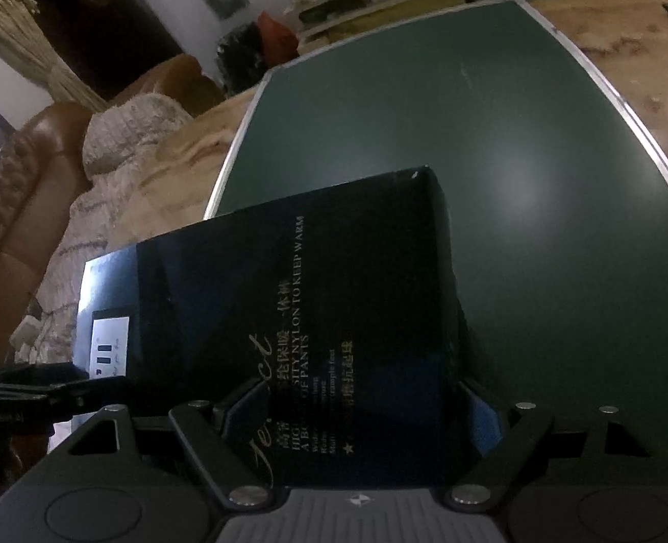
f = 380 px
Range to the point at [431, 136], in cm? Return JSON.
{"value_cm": 39.6}
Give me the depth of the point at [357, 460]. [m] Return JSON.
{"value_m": 0.118}
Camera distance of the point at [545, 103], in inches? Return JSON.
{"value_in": 13.7}
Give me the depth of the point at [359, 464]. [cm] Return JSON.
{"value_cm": 11.7}
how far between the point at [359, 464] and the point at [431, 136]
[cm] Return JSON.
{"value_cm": 36.6}
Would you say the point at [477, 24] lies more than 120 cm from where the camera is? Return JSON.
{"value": false}
